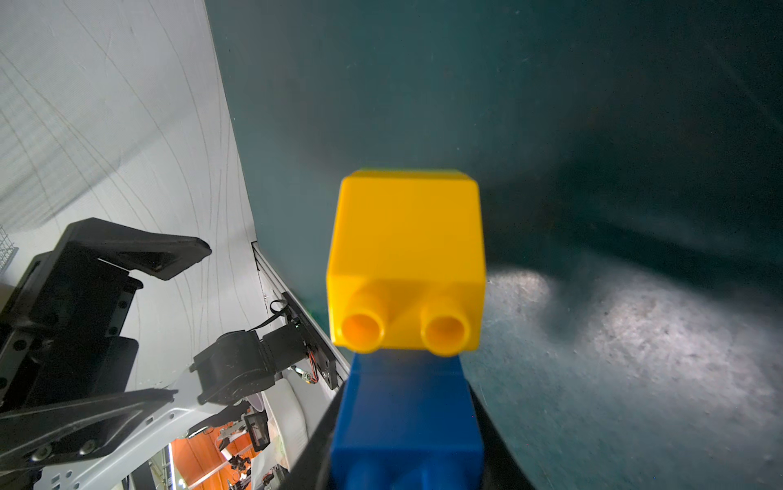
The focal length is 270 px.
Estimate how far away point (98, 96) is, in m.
0.46
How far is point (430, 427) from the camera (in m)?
0.06
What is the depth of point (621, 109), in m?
0.10
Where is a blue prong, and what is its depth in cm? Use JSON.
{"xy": [407, 424], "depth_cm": 6.4}
